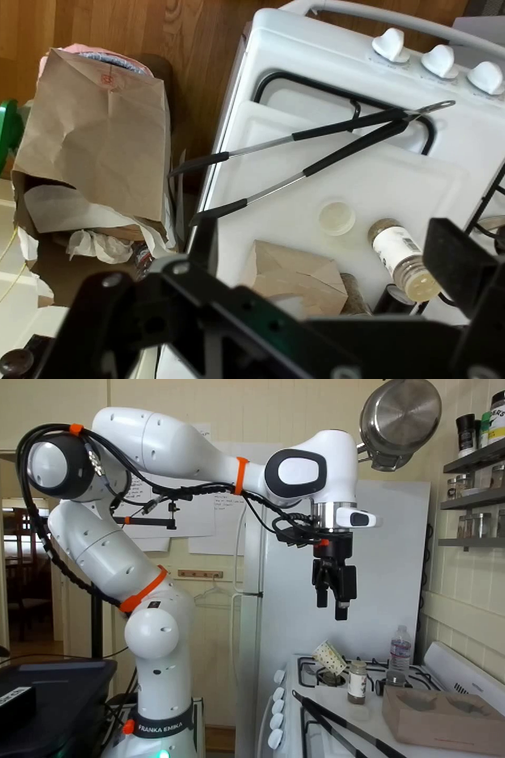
From the camera, how far is the similar jar located at (355,297)? Roughly is fine. Reply in plain English.
The scene depth at the similar jar located at (355,297) is 46 centimeters.
What depth does the camera see point (371,72) at? Roughly is fine. Reply in plain English.
From the lens, point (371,72) is about 45 centimeters away.
Depth-wise, which is further back, point (451,20) or the paper bag located at (92,131)? Reply in plain English.
Between point (451,20) and the paper bag located at (92,131), the object deeper in the scene is point (451,20).
How far is the paper bag located at (92,131) to the similar jar located at (355,297)? Roughly is fine. Reply in plain English.
A string stretched from the paper bag located at (92,131) to the similar jar located at (355,297) would measure 45 centimeters.
Can you tell how far point (375,189) is from the camera? Roughly is fine. Reply in plain English.
The distance from the camera to point (375,189) is 46 centimeters.
Not the pixel distance, the real one: how far is point (395,123) from point (42,131)? Roughly is fine. Reply in plain English.
A string stretched from point (395,123) to point (42,131) would measure 47 centimeters.
How much distance lies between point (371,72) and point (451,20), point to point? Roughly is fine. Reply in plain English.
A string stretched from point (371,72) to point (451,20) would measure 101 centimeters.
is point (30,319) nearer to camera compared to point (42,131)
no
